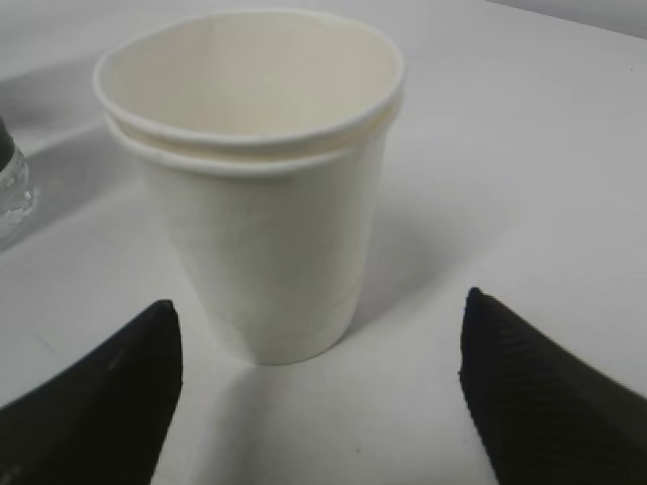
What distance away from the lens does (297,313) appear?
134 millimetres

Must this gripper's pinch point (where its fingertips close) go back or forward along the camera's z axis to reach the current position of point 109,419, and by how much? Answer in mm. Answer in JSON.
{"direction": "back", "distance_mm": 38}

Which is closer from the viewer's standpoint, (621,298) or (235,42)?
(235,42)

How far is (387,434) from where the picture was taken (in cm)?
13.7

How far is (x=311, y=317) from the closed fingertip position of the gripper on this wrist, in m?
0.02

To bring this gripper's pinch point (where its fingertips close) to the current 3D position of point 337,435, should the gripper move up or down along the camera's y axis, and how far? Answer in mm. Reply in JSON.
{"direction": "down", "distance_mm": 33}

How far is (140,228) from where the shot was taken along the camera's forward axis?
0.21m

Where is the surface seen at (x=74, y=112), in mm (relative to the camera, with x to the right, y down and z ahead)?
(-146, -65, 289)

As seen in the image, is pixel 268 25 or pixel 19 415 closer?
pixel 19 415

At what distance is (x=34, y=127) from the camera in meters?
0.28

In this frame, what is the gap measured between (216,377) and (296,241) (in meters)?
0.07

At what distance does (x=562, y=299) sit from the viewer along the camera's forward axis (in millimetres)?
170

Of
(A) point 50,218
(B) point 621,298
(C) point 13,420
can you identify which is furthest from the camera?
(A) point 50,218

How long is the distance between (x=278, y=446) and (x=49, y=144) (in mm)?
210

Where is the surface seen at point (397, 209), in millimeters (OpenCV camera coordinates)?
(31, -6, 211)

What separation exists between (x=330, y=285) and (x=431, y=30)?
293 mm

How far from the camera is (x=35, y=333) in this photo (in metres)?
0.17

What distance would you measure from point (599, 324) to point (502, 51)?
22.6 cm

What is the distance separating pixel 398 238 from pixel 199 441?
102 millimetres

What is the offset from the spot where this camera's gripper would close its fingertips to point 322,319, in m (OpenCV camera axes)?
(0.000, 0.002, 0.021)

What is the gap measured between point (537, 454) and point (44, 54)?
1.303 feet

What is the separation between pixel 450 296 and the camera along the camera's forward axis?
6.83 inches

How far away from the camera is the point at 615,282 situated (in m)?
0.17

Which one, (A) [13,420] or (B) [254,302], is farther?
(B) [254,302]

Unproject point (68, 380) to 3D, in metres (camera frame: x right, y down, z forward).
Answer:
(-0.043, 0.026, 0.083)

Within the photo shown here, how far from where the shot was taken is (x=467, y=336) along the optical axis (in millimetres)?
116

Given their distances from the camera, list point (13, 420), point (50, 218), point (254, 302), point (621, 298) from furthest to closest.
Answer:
1. point (50, 218)
2. point (621, 298)
3. point (254, 302)
4. point (13, 420)
